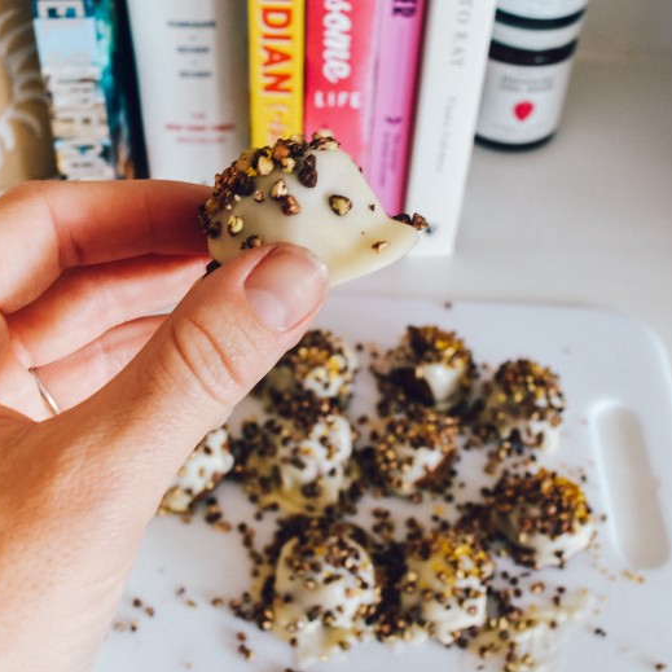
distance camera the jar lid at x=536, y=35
76.1 centimeters

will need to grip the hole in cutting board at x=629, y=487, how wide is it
2.5 centimeters

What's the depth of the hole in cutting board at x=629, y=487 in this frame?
70.7 centimeters

